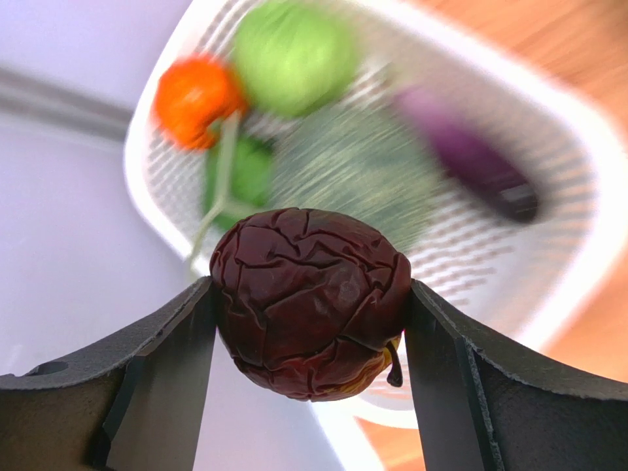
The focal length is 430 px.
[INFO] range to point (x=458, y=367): 91 mm
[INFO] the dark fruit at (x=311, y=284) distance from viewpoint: 117 mm
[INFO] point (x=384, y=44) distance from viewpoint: 312 mm
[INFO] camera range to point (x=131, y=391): 75 mm
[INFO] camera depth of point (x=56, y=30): 338 mm
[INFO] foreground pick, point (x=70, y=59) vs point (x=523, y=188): Point (x=523, y=188)
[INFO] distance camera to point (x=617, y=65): 306 mm
